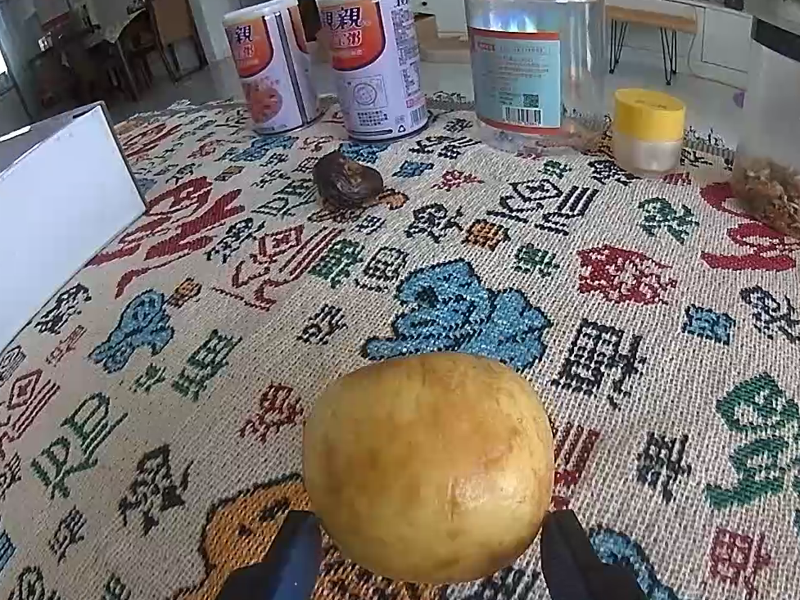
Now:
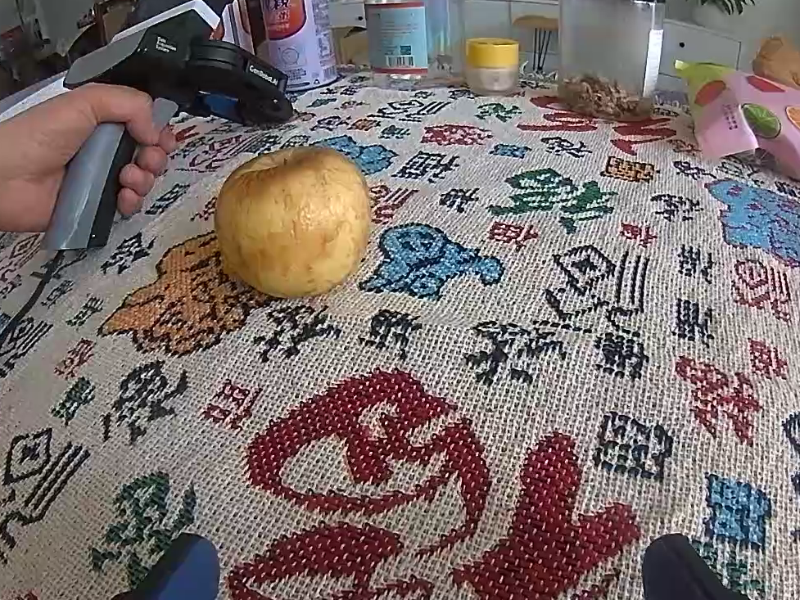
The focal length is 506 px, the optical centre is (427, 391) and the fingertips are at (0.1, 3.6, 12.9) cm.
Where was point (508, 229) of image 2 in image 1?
[734, 546]
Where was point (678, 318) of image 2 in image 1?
out of view
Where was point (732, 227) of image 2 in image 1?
out of view
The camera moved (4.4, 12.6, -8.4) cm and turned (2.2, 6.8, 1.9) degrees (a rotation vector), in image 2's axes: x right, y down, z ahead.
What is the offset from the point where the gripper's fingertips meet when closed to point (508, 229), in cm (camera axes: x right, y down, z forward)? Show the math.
Match in image 1: (734, 546)
Lens distortion: too large to triangulate
Depth by eye ≈ 22.4 cm
Right of the camera ≈ 3.8 cm
Down from the camera ≈ -7.5 cm
From the fingertips = (right, down, depth) - fingertips = (3.8, -7.5, 22.4) - (0.1, 3.6, 12.9) = (3.7, -11.1, 9.5) cm
Would the fingertips close on that exact spot? no
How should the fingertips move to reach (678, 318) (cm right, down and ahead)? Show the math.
Match in image 1: out of view, so can't triangulate
Depth by eye ≈ 18.1 cm
Right of the camera ≈ 9.9 cm
Down from the camera ≈ -2.9 cm
From the fingertips = (right, down, depth) - fingertips = (9.9, -2.9, 18.1) - (0.1, 3.6, 12.9) = (9.8, -6.5, 5.2) cm
Would the fingertips close on that exact spot? no
